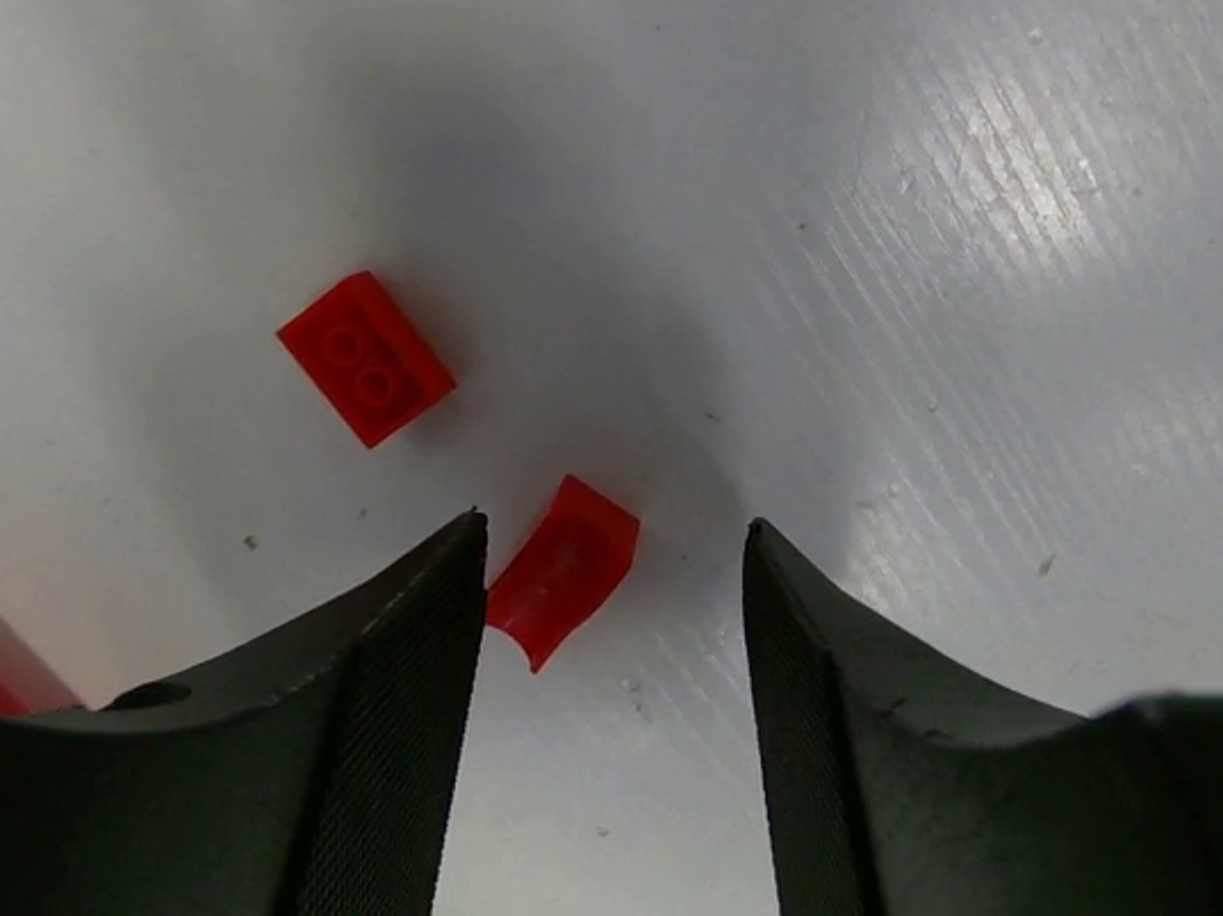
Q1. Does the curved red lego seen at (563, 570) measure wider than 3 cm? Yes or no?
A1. No.

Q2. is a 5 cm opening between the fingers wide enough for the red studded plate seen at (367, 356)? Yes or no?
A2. Yes.

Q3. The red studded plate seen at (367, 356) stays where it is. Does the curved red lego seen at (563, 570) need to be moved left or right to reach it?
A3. Left.

